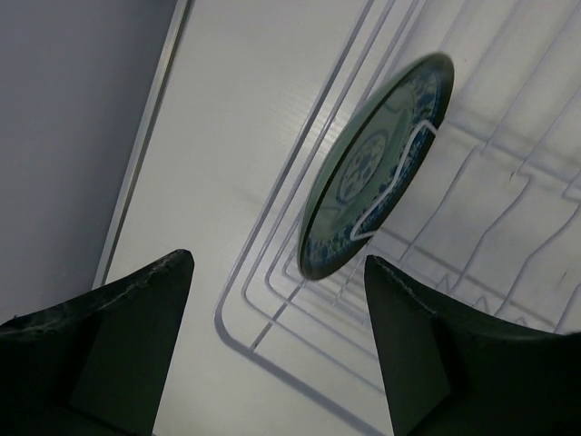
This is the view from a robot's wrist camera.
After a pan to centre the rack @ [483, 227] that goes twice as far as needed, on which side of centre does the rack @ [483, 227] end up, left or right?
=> left
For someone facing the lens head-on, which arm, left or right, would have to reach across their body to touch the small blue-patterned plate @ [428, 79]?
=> right
